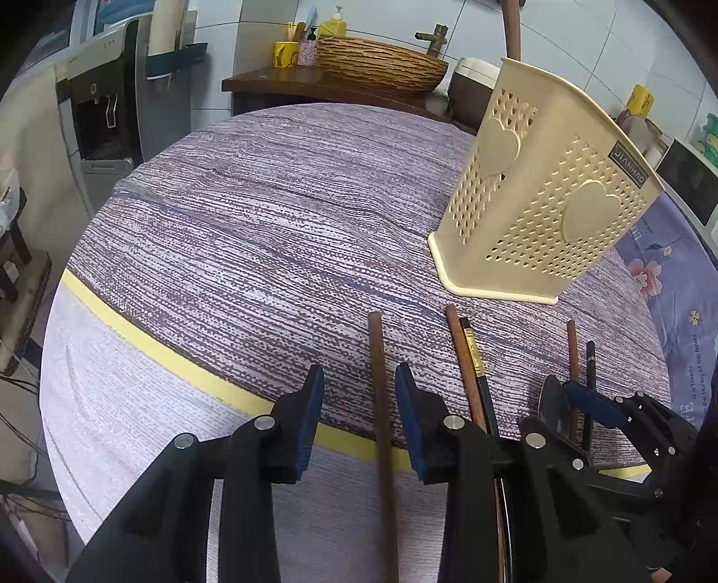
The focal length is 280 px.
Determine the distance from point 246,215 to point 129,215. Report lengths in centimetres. 11.1 centimetres
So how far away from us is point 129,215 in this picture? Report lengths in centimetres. 16.1 centimetres
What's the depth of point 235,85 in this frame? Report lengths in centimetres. 50.7 centimetres
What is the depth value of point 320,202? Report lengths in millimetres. 212 millimetres
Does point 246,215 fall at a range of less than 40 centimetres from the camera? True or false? True
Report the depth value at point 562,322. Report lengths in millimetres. 199 millimetres
